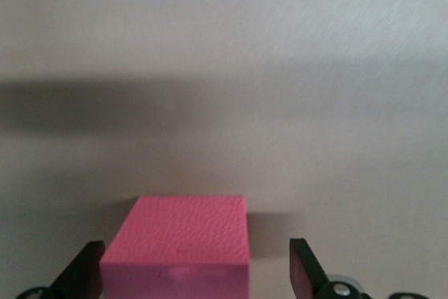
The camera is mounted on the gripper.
| the pink block near 173,265 from gripper fingertips | 0.048m |
